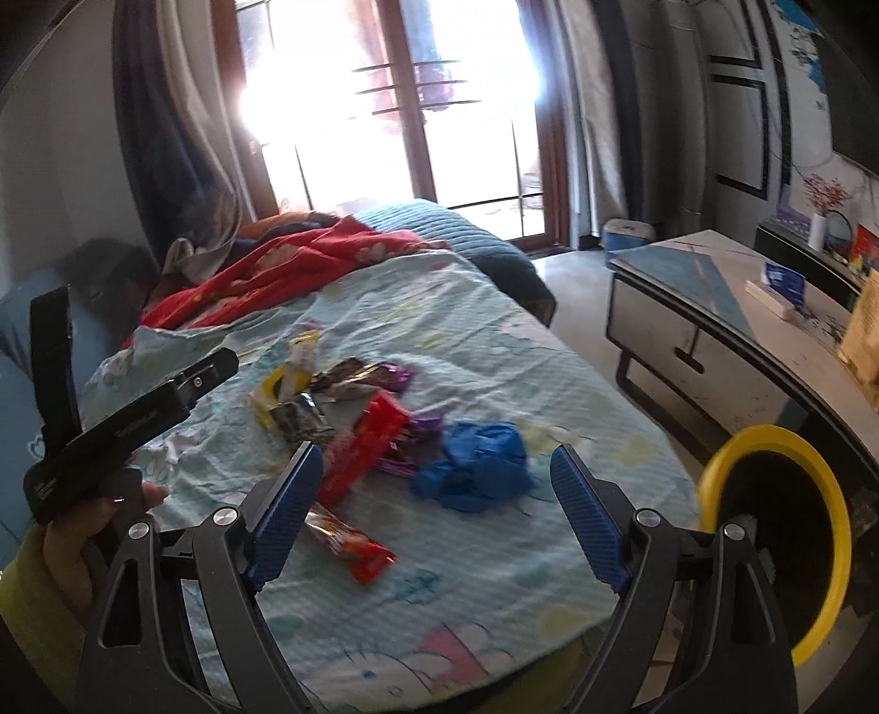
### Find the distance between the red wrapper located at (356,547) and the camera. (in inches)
Roughly 7.1 inches.

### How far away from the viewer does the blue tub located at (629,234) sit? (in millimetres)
Roughly 1456 millimetres.

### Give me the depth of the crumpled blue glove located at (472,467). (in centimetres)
Roughly 21.4 centimetres.

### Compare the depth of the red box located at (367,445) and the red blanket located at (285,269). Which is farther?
The red blanket.

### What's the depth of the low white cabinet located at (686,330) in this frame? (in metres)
Roughly 0.646 metres.

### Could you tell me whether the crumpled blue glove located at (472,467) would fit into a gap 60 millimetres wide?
No.

